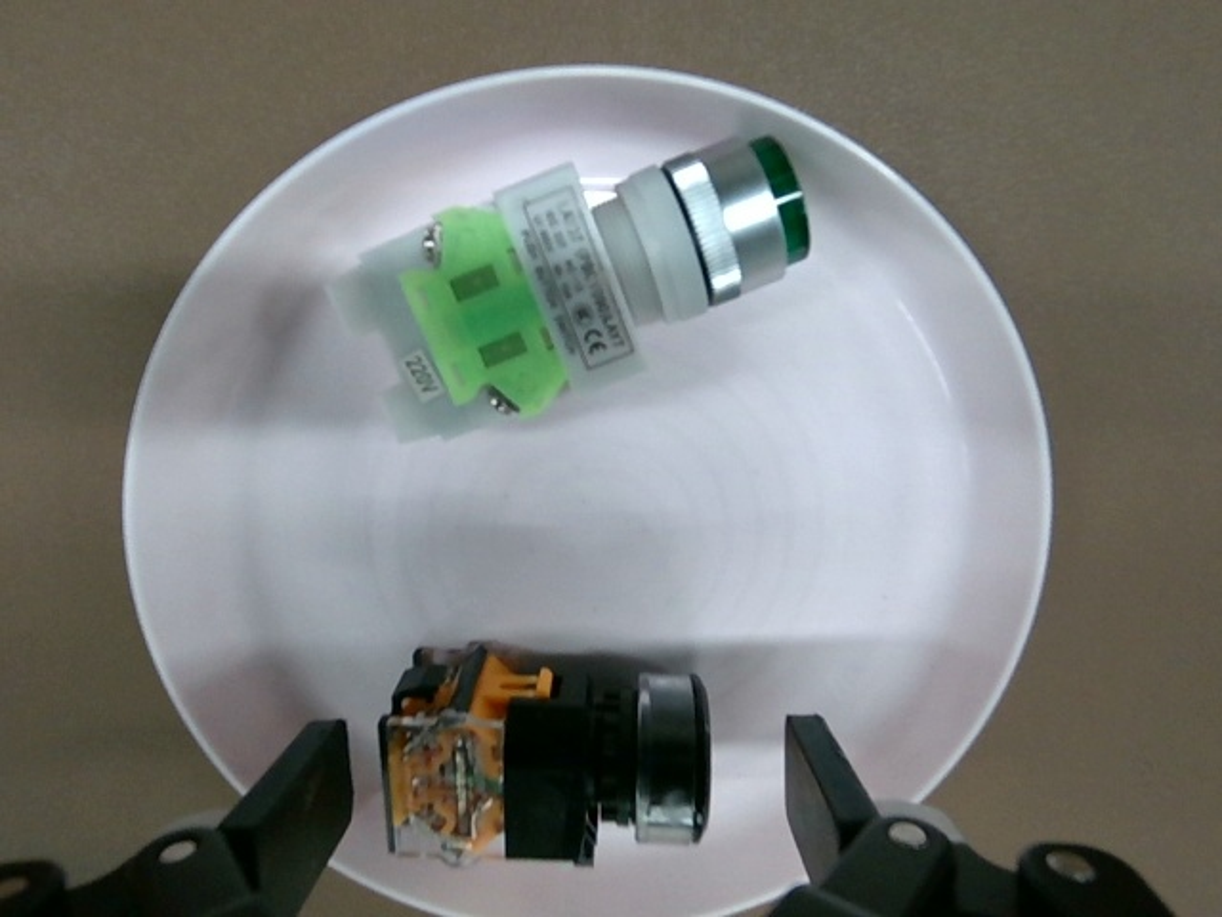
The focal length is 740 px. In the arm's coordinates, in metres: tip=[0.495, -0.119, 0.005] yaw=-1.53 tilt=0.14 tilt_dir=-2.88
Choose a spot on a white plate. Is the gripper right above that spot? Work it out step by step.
White plate: pixel (795, 514)
Spot straight below the gripper: (566, 730)
Gap right in the picture ≈ 0.052 m
Gap up in the picture ≈ 0.045 m
Picture right, in the arm's axes = (cos(yaw), sin(yaw)) = (cos(-1.53), sin(-1.53)) = (0.041, -0.999)
Picture up, in the arm's axes = (-sin(yaw), cos(yaw)) = (0.999, 0.041)
Move = gap right × picture right + gap up × picture up = 0.052 × (0.041, -0.999) + 0.045 × (0.999, 0.041) = (0.047, -0.050) m
Target = tip + move = (0.495, -0.119) + (0.047, -0.050) = (0.542, -0.169) m
Distance to move = √(0.047² + (-0.050)²) = 0.069 m
Lined up (within 0.02 m)? 0.069 ≥ 0.02, so no
